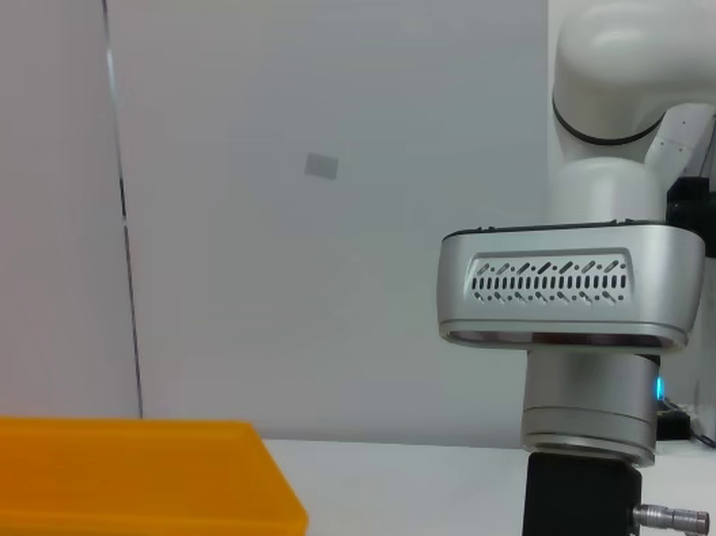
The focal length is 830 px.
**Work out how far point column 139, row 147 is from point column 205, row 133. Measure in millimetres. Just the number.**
66

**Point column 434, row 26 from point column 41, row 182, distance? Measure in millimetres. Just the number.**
349

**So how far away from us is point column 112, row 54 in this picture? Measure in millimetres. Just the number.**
758

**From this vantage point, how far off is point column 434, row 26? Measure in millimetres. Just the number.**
711

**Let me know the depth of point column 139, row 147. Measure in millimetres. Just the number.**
769

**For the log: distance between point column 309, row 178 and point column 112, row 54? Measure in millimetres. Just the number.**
212

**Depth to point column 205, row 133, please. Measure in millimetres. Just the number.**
757

